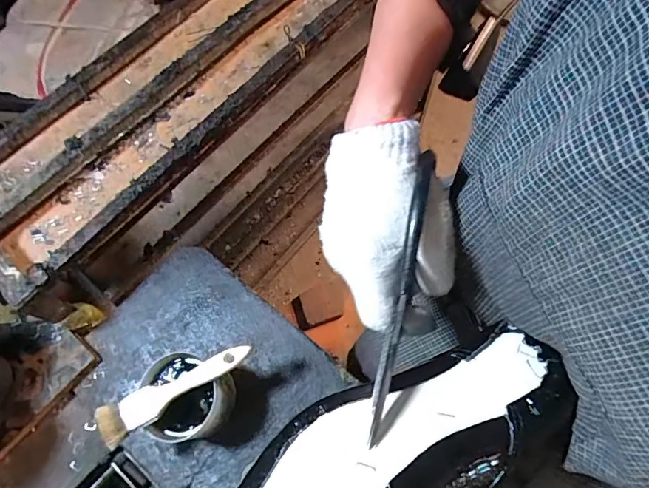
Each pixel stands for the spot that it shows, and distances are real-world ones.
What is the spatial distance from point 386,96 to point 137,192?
0.37 metres

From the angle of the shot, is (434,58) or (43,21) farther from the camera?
(43,21)

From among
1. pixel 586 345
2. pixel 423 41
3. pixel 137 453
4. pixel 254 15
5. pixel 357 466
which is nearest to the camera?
pixel 586 345

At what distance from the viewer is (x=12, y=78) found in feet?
3.62

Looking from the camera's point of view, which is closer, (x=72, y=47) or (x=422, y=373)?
(x=422, y=373)

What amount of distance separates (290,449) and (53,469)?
1.536 feet

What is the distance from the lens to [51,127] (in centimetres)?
60.7

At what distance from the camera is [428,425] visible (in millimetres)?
256

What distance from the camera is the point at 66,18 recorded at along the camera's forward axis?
1.10m

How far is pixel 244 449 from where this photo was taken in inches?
20.91

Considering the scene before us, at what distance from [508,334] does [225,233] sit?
1048mm

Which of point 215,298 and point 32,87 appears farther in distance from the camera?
point 32,87

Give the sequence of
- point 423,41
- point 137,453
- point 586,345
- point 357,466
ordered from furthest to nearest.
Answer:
1. point 137,453
2. point 423,41
3. point 357,466
4. point 586,345

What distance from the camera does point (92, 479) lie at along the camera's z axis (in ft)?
1.85

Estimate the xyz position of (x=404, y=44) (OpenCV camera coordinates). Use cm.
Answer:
(5.6, -14.0, 30.5)

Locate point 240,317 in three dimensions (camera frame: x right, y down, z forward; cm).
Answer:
(-11.4, 10.0, 59.9)

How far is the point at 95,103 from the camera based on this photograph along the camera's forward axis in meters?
0.63

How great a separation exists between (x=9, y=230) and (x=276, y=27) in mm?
485

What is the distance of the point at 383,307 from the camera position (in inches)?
11.00

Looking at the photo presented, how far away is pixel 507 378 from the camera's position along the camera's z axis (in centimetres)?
27.4

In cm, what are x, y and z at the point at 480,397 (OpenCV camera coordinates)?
(9.6, 9.4, 26.8)

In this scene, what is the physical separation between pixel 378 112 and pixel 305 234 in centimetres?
97.2

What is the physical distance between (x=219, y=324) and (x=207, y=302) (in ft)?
0.12
